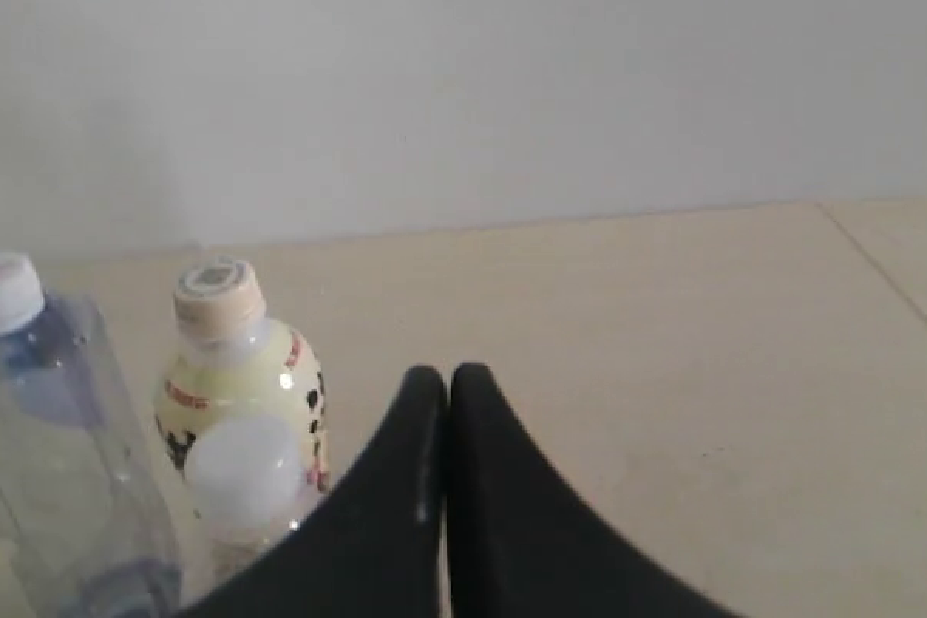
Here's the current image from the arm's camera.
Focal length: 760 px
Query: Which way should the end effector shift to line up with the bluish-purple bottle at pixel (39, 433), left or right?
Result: Left, that's it.
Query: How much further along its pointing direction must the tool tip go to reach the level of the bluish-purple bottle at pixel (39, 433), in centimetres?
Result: I'd say 13.2 cm.
